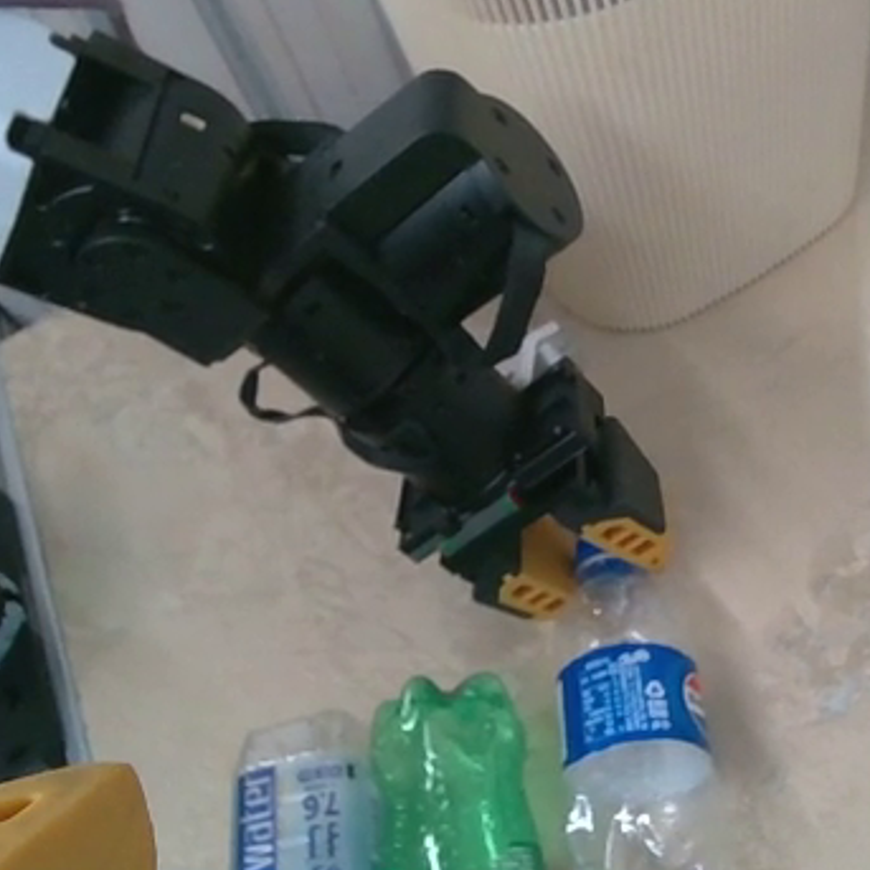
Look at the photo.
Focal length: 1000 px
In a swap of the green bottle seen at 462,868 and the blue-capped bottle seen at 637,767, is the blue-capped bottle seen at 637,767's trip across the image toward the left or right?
Left.
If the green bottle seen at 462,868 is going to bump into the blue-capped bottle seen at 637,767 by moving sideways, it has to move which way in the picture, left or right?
Right.
